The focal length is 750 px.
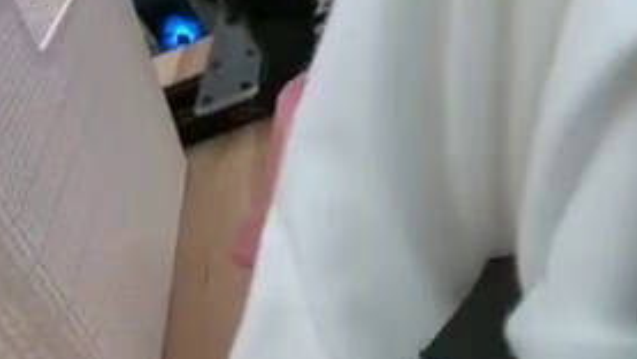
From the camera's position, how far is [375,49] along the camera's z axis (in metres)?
0.104

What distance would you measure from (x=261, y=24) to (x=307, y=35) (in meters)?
0.033

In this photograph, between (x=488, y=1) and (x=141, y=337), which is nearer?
(x=488, y=1)

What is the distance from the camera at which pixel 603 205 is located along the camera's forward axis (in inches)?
3.12

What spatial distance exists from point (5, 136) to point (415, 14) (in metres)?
0.229

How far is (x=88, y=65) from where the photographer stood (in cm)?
39.6

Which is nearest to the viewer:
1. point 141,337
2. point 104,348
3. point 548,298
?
point 548,298

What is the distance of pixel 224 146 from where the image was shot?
1.842 feet

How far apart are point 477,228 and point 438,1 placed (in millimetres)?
35

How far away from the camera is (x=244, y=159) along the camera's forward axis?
533mm

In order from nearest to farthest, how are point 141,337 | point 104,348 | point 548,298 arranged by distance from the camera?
point 548,298, point 104,348, point 141,337

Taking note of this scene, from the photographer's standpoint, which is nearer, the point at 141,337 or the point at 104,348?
the point at 104,348

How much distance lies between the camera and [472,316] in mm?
84

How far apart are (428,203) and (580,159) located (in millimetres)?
33

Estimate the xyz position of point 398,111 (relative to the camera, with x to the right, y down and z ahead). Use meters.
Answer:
(0.012, -0.010, 0.107)

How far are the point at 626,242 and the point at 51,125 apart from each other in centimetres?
29.7

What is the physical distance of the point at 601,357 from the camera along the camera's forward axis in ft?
0.227

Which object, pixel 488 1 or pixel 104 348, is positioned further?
pixel 104 348

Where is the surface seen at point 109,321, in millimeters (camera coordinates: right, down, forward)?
(-89, 62, 354)

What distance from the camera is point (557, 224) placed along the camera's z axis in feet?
0.277

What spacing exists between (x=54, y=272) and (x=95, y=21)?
0.158 meters

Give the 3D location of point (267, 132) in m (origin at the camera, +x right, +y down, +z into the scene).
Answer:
(-0.033, -0.034, 0.551)

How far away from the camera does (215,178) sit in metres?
0.533
